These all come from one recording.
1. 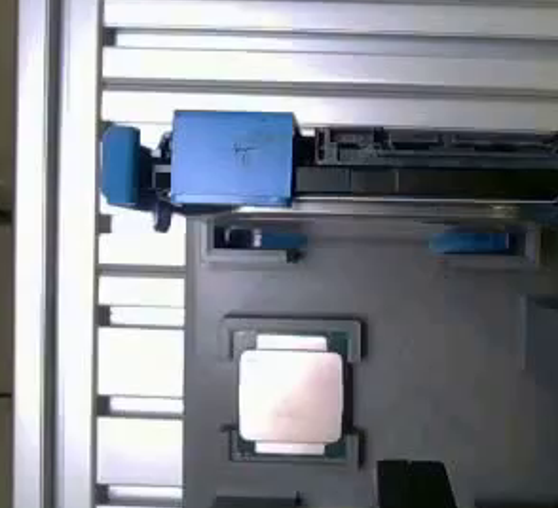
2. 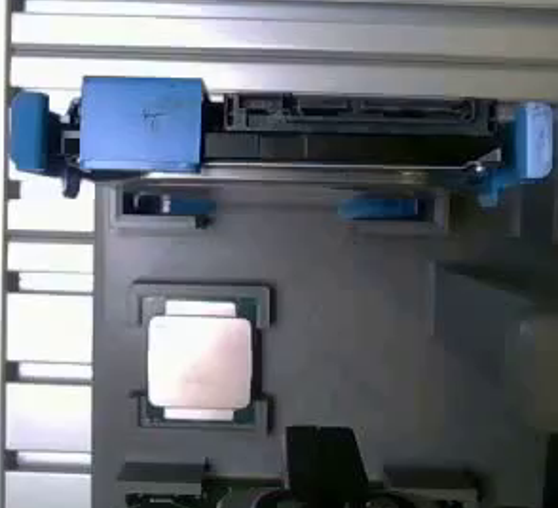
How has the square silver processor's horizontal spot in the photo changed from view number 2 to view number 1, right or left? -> right
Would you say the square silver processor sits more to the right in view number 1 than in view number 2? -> yes
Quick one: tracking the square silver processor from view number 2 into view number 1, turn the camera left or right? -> right
